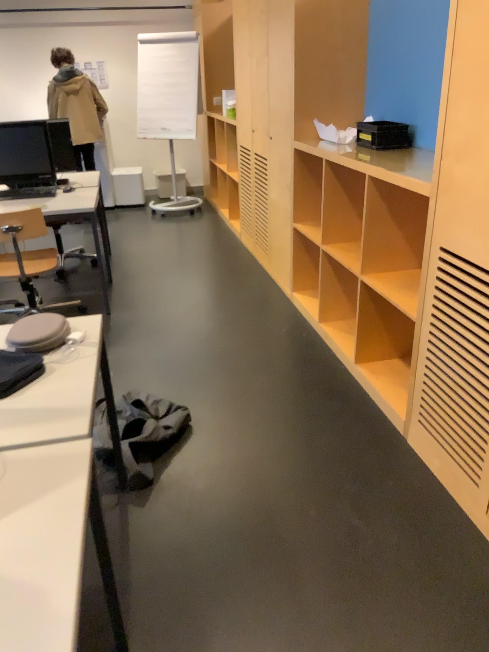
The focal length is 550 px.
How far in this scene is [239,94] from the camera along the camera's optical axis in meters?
4.39

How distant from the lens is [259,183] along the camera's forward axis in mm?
4301

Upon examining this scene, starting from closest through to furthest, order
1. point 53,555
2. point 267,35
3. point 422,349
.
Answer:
1. point 53,555
2. point 422,349
3. point 267,35

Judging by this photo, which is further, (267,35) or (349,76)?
(267,35)

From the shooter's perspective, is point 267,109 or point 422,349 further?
point 267,109

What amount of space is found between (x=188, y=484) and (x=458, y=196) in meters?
1.44

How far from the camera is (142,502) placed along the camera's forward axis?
6.73ft

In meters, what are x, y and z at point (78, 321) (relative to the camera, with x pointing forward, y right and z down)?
(1.77, -0.53, 0.01)

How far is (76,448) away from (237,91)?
12.8 feet

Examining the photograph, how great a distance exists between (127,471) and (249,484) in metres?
0.48

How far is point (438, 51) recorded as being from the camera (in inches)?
99.2

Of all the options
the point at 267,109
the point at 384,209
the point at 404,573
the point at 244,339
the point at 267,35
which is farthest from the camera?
the point at 267,109

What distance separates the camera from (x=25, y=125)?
12.4ft

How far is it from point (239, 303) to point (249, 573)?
224 cm

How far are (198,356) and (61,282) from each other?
5.10 ft

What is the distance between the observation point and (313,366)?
9.66ft

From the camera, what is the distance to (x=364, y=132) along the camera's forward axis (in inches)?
114

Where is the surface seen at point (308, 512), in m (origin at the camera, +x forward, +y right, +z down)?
(1.97, 0.23, 0.70)

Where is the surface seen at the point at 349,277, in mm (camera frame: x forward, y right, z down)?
(3000, 580, -227)

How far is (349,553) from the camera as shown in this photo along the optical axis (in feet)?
5.91

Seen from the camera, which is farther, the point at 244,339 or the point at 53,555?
the point at 244,339

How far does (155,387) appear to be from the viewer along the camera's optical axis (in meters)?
2.78

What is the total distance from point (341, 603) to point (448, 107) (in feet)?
5.19
